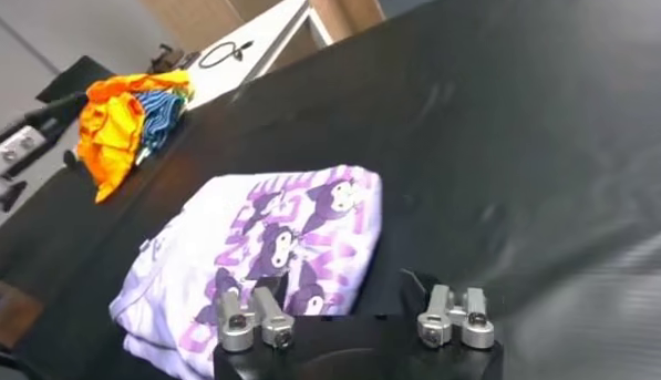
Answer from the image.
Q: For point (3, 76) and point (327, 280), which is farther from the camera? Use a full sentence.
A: When point (3, 76) and point (327, 280) are compared by camera distance, the farther is point (3, 76).
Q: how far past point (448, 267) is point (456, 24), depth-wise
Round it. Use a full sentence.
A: Taking point (448, 267) as the reference, point (456, 24) is farther away by 8 inches.
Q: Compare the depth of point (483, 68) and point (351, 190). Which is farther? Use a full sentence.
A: Comparing point (351, 190) and point (483, 68), the more distant object is point (483, 68).
